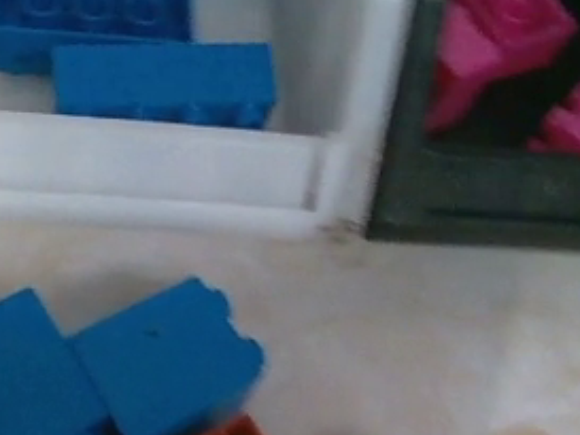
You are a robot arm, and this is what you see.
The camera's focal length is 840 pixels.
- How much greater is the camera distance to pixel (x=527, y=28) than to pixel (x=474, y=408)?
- Estimated 58mm.
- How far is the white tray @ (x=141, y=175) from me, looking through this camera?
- The white tray @ (x=141, y=175) sits about 218mm away.
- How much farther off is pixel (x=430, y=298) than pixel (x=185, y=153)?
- By about 46mm.
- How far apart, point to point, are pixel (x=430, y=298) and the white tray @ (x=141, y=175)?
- Looks like 102mm.
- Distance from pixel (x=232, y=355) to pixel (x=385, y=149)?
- About 69mm apart.
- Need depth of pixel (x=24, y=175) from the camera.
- Around 211mm.
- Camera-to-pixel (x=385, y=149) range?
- Close to 229mm.
